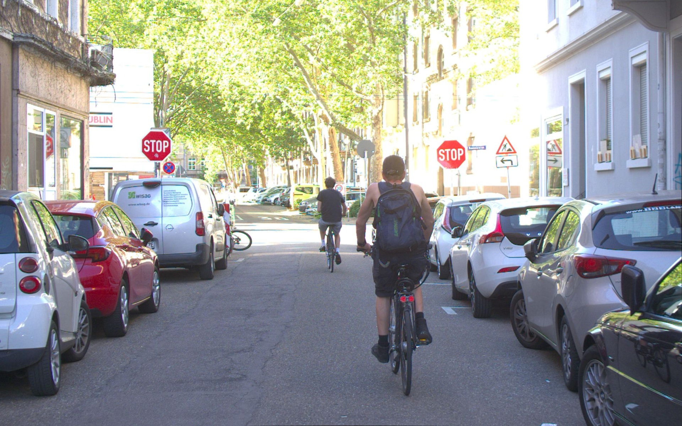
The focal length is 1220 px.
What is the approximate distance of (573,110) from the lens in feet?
92.4

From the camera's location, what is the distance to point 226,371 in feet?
33.2

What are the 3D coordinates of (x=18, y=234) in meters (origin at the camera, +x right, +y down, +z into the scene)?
(-2.35, 0.19, 8.93)

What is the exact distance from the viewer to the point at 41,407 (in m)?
8.71

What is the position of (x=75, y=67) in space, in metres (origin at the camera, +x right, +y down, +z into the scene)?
(-6.31, -3.36, 29.24)

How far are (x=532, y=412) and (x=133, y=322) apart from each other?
5540 mm

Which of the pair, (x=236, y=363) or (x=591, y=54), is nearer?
(x=236, y=363)

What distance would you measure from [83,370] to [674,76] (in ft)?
41.1

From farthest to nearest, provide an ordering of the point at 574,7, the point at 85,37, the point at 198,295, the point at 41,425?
the point at 85,37 → the point at 574,7 → the point at 198,295 → the point at 41,425

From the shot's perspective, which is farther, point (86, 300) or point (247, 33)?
point (247, 33)

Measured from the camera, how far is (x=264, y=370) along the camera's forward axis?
10004 mm

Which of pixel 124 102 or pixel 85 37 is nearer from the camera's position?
pixel 85 37

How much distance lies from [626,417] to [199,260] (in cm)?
1415

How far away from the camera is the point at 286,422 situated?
784cm

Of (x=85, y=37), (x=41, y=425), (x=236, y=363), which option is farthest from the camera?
(x=85, y=37)

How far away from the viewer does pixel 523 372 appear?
1036 cm

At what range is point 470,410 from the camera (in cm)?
839

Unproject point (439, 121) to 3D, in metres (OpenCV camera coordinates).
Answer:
(5.81, -5.01, 70.29)

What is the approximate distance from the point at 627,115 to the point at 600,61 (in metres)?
2.65

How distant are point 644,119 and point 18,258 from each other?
15.3 m

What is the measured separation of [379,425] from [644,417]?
5.57ft

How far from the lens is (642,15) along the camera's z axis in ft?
64.0

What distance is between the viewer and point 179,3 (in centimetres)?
6082
